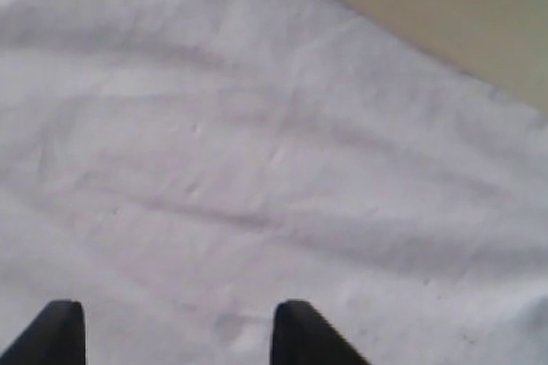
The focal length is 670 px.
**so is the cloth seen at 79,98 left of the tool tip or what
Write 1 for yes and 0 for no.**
1

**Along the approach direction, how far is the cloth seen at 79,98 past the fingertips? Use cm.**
19.8 centimeters.

